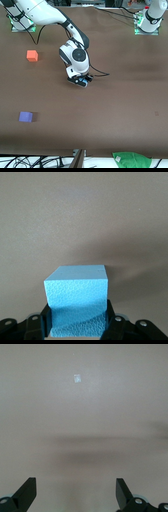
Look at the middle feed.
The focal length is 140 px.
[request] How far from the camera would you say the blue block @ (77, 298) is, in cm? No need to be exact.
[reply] 13 centimetres
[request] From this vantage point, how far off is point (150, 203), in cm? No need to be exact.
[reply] 17 centimetres
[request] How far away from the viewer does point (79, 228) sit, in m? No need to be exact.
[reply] 0.18 metres
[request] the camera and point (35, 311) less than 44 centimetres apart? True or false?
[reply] true
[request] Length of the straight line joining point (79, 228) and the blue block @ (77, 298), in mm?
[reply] 90 millimetres
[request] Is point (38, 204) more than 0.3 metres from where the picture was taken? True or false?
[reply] false
